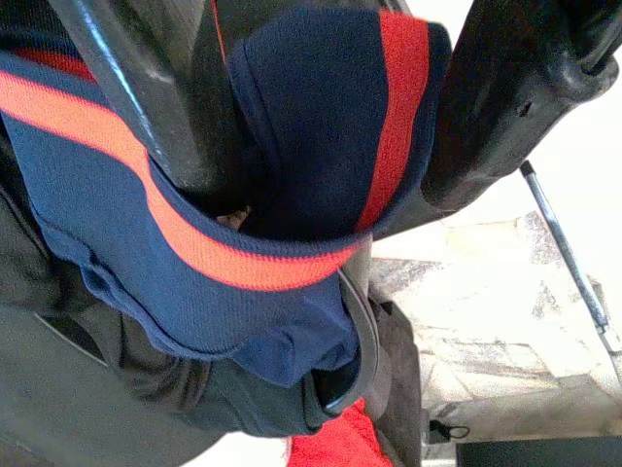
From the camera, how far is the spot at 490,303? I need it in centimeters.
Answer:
101.6
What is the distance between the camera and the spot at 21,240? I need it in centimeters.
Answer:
18.0
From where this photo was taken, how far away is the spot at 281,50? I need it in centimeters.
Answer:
9.4
